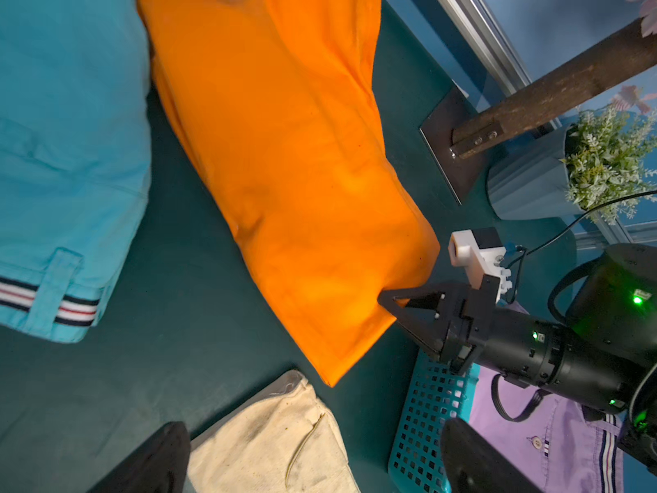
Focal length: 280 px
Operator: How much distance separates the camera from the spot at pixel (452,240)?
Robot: Around 11.8in.
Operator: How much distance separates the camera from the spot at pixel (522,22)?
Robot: Around 16.8in.
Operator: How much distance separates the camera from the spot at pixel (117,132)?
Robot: Around 6.9in.
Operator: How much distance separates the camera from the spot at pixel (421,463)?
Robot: Around 11.6in.
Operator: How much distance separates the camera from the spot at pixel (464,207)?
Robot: Around 18.7in.
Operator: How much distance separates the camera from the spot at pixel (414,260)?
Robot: Around 11.7in.
